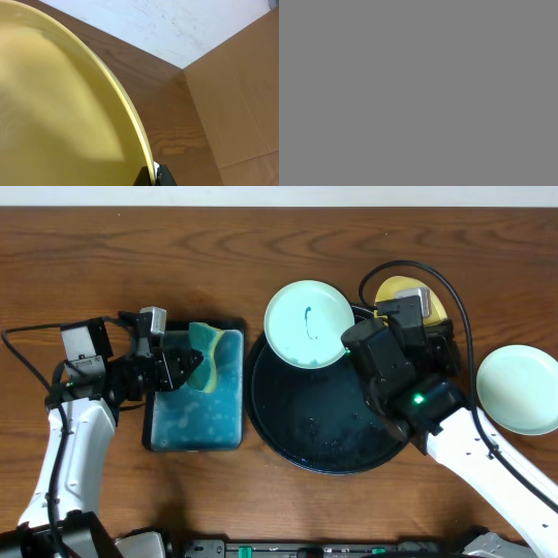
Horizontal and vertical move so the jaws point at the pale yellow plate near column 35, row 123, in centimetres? Move 6.8 cm to the left and 1.5 cm up.
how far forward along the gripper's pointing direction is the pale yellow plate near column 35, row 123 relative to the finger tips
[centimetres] 3.1 cm.
